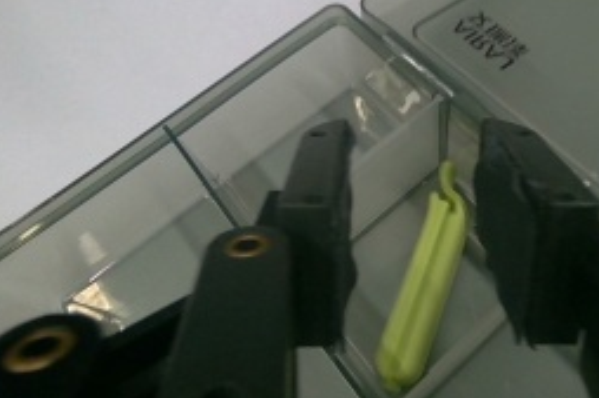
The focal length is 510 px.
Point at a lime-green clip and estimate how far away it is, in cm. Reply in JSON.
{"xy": [423, 288], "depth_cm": 14.9}
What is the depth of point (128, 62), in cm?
21.5
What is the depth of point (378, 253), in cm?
16.2
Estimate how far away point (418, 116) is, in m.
0.136
